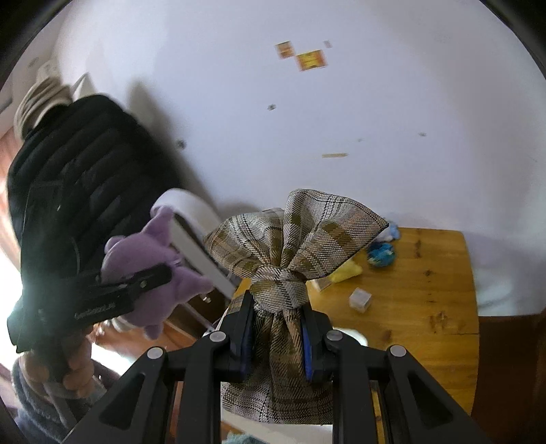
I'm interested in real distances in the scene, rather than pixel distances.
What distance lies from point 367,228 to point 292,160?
462 millimetres

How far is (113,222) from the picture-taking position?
53.5 centimetres

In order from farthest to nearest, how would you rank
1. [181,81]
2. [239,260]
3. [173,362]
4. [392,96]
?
[181,81]
[392,96]
[239,260]
[173,362]

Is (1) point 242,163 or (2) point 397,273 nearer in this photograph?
(2) point 397,273

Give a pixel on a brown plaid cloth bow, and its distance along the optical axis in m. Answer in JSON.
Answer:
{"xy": [290, 246], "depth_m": 0.108}

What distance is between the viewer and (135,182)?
604 mm

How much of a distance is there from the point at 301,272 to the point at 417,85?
0.46 metres

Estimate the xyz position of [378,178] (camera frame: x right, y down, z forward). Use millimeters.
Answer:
(265, -147, 468)

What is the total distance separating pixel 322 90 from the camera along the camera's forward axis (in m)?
0.36

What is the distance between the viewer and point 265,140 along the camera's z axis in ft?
1.65

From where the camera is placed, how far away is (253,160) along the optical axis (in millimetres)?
564

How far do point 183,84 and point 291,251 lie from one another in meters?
0.58

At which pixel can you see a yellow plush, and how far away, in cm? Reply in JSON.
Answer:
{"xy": [346, 271], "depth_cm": 48.2}

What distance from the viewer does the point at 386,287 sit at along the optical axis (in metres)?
0.43

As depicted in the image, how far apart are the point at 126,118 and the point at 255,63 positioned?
494 millimetres

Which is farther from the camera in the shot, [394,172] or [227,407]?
[394,172]

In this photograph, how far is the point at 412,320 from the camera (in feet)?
1.16

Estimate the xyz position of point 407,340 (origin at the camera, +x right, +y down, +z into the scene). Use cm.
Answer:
(27.6, 21.3, 33.0)

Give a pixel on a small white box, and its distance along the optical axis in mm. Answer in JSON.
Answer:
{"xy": [359, 300], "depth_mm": 405}

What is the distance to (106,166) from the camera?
19.51 inches

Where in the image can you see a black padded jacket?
(78,191)
